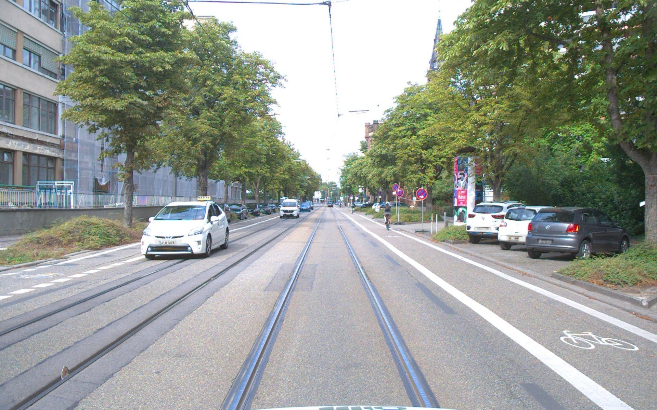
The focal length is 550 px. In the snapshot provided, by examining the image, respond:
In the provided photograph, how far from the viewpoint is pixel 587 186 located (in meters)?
25.9

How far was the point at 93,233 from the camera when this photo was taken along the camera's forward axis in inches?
753

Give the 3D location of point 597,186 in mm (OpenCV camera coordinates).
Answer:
(11835, -655, 24833)

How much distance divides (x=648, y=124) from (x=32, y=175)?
44.8 meters

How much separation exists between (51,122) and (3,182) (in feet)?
29.5

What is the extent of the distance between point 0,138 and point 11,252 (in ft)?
80.8

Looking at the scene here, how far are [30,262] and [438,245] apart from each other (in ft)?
45.1

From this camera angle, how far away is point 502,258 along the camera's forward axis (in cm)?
1566

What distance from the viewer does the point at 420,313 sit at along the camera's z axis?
7667mm

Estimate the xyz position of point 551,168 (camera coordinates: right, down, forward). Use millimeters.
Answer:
(12869, -1887, 32722)

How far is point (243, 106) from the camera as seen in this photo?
34379 millimetres

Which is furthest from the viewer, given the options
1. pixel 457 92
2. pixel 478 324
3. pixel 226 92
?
pixel 226 92

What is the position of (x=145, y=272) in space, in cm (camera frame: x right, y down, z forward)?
(-406, 145, 1192)

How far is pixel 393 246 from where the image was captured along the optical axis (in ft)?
65.1

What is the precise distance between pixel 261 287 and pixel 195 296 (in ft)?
4.42

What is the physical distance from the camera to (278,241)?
21593 mm

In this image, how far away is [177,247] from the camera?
49.7 feet

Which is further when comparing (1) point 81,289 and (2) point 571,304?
(1) point 81,289

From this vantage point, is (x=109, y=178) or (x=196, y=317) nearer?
(x=196, y=317)

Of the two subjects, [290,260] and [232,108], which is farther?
[232,108]

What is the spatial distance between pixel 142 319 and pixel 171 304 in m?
1.14

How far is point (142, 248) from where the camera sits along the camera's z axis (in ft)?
60.4

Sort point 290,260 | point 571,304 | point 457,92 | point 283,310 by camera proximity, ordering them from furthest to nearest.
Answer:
point 457,92 → point 290,260 → point 571,304 → point 283,310
